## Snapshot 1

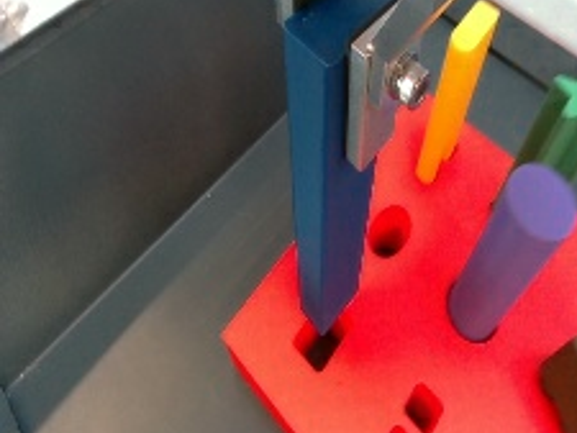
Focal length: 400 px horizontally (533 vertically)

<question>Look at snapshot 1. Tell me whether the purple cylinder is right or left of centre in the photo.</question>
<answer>right</answer>
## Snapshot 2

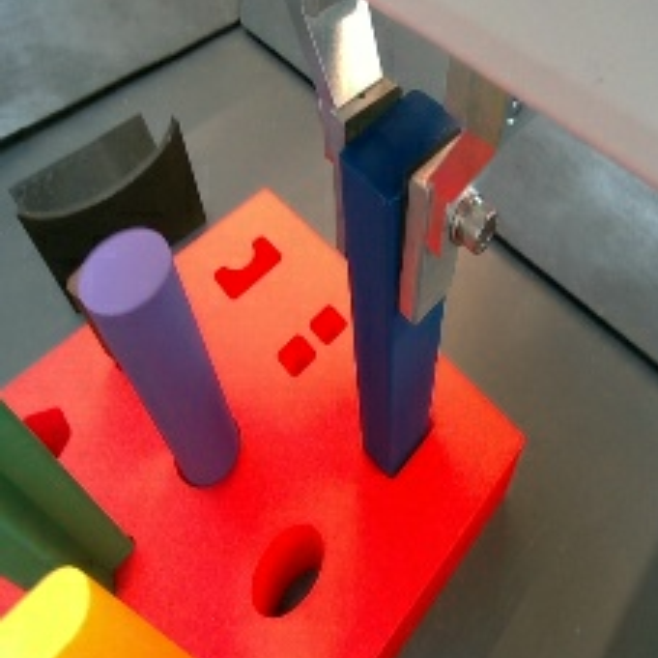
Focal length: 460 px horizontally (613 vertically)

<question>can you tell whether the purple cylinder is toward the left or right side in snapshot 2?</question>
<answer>left</answer>
